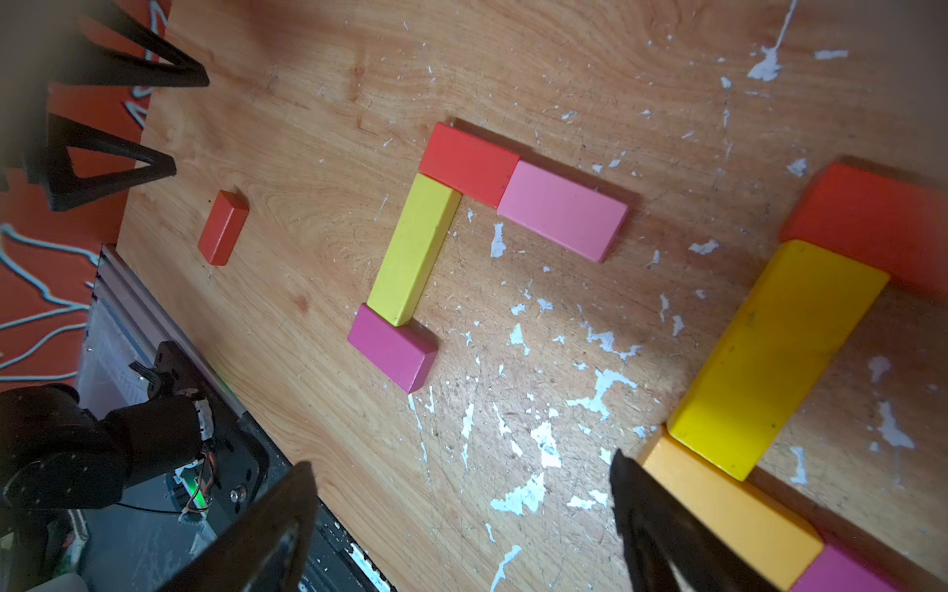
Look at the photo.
Input: Compute the real length of the pink block at pixel 571,214. [cm] Leave out the unit.
Output: 6.0
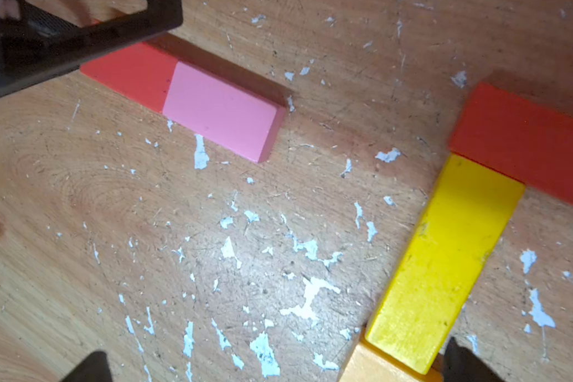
Input: Compute the real length of the yellow bar at pixel 468,212. [cm] Leave out the unit.
Output: 8.9
